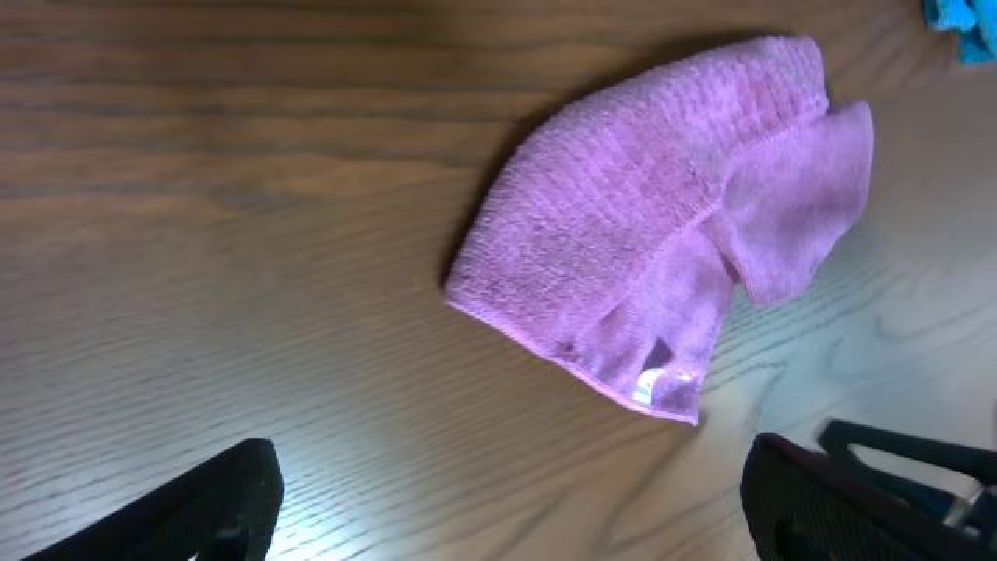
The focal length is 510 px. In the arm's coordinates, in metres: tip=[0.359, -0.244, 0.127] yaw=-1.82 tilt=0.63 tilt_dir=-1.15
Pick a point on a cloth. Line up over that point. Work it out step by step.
Cloth: pixel (683, 187)
Going straight down, the gripper lands at: (341, 337)
Offset right in the picture ≈ 0.158 m
Offset up in the picture ≈ 0.068 m
Picture right, in the arm's axes = (cos(yaw), sin(yaw)) = (cos(-1.82), sin(-1.82)) = (-0.247, -0.969)
Picture up, in the arm's axes = (-sin(yaw), cos(yaw)) = (0.969, -0.247)
Move = offset right × picture right + offset up × picture up = 0.158 × (-0.247, -0.969) + 0.068 × (0.969, -0.247) = (0.027, -0.170) m
Goal = tip + move = (0.359, -0.244) + (0.027, -0.170) = (0.386, -0.414) m
Length of the move = √(0.027² + (-0.170)²) = 0.172 m
Lined up before the move (within 0.02 m)? 0.172 ≥ 0.02, so no
